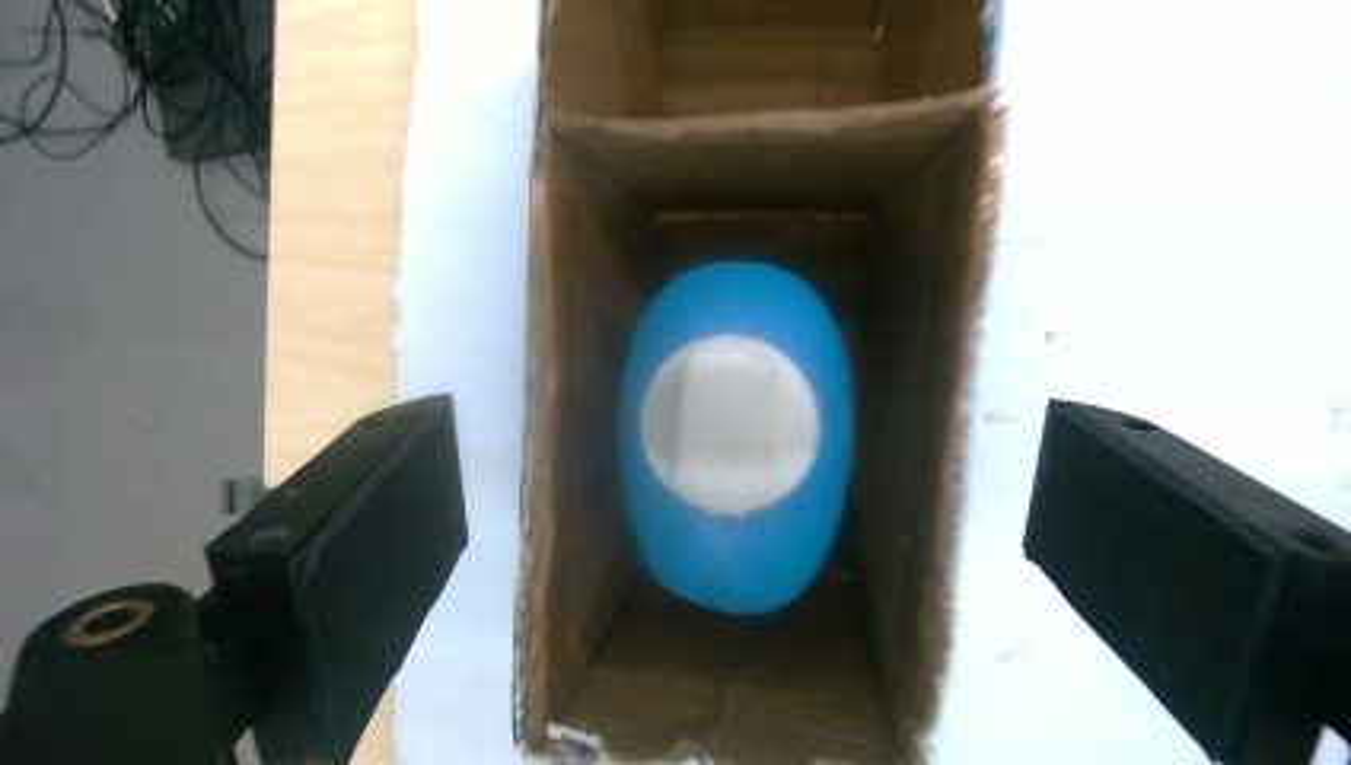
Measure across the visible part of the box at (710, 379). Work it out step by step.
Actual span ≈ 9.3 cm
Opposite edges: (532, 373), (968, 389)
Span in the image = sqrt((968 - 532)^2 + (389 - 373)^2) = 436 px
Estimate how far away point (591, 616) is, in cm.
19.8
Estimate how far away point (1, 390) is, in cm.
117.2
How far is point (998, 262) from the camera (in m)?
0.288
